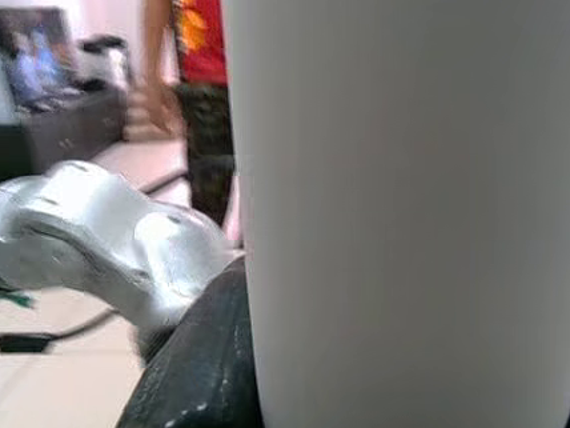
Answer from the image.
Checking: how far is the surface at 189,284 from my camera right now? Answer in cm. approx. 26.2 cm
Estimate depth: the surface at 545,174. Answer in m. approx. 0.046 m
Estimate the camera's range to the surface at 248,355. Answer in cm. approx. 6.2 cm
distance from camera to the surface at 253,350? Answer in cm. approx. 6.3 cm
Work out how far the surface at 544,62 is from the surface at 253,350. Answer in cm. approx. 4.3 cm
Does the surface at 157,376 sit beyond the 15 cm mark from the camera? no
